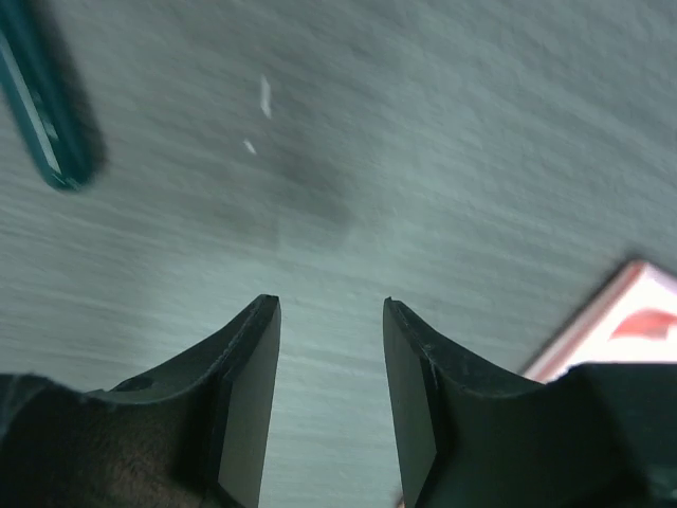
(1) In this picture, how far from the camera is point (226, 344)?
(1) 15.4 inches
(2) 7.8 inches
(3) 3.9 inches
Solution: 3
(2) Work out how far point (650, 264) is from the camera's viewpoint.
(1) 4.8 inches
(2) 8.3 inches
(3) 2.8 inches
(4) 1.7 inches
Solution: 2
(3) distance from camera to point (72, 189)?
(1) 2.4 inches
(2) 11.4 inches
(3) 5.3 inches
Solution: 3
